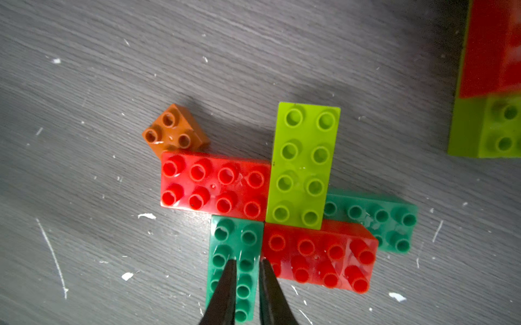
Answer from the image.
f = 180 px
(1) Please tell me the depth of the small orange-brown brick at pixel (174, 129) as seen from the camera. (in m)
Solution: 0.123 m.
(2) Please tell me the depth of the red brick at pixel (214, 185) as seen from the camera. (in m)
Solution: 0.108 m.
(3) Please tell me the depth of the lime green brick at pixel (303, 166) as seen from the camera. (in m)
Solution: 0.095 m.
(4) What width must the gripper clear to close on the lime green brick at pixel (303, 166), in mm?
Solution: 30 mm.
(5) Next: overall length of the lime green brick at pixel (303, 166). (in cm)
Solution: 6.0 cm.
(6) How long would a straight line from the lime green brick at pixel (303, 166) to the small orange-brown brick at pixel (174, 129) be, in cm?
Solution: 8.7 cm.
